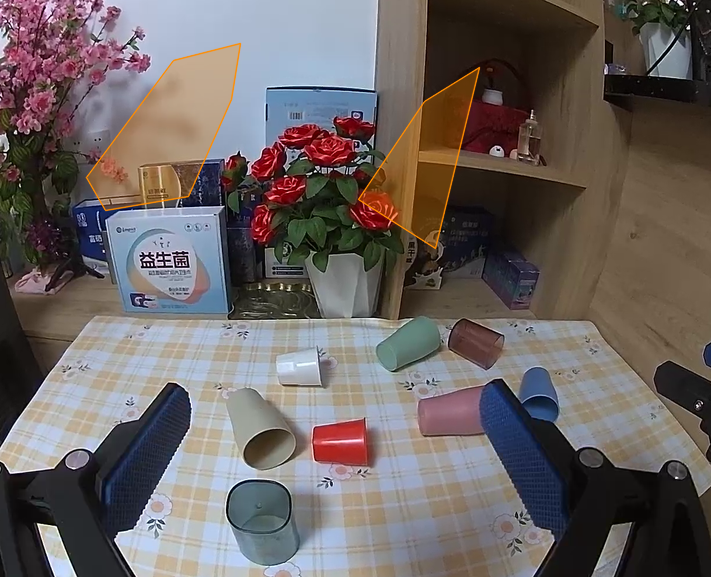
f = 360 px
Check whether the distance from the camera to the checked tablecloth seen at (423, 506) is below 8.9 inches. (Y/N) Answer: N.
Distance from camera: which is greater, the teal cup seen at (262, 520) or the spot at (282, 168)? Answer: The spot at (282, 168) lies farther out.
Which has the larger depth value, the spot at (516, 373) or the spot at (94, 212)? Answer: It's the spot at (94, 212).
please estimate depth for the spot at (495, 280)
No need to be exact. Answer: It's about 38 inches away.
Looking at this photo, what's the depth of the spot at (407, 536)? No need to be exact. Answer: Close to 13 inches.
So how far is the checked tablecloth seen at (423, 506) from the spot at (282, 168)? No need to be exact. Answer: 22 inches or so.
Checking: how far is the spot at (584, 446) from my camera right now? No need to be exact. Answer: The camera is 18 inches from the spot at (584, 446).
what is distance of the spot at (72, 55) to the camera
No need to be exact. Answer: 19 inches or so.
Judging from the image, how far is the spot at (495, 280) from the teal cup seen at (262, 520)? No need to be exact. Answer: Close to 33 inches.
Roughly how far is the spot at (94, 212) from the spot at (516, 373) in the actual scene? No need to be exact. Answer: Around 44 inches.
